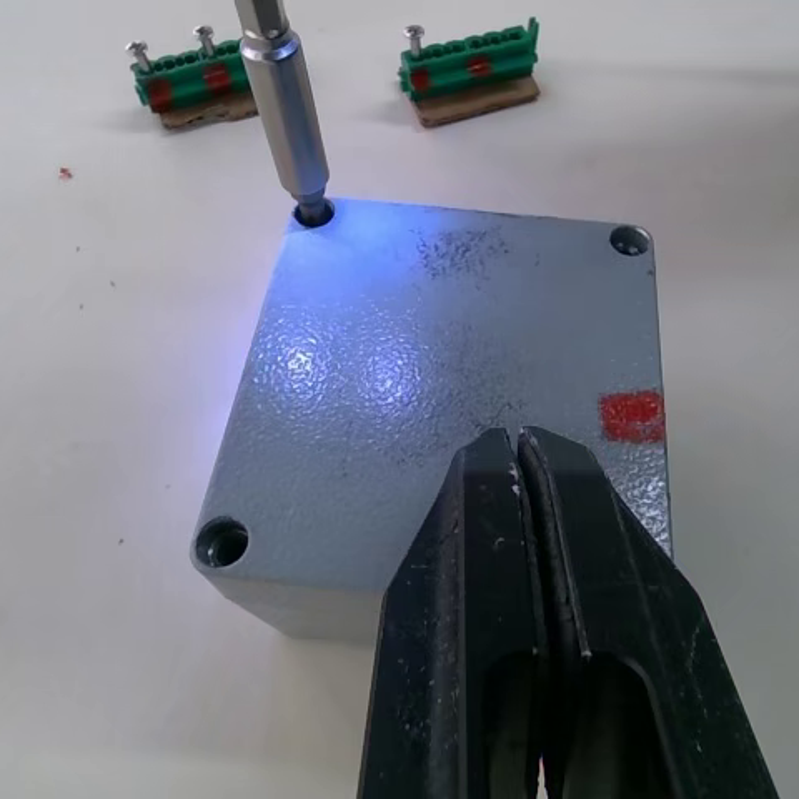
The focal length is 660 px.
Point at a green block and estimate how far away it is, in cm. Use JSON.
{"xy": [448, 67], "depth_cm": 20.6}
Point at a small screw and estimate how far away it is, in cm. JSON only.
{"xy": [411, 32], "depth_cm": 19.9}
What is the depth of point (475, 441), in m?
0.098
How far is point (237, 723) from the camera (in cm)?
12.9
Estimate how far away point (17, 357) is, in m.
0.168
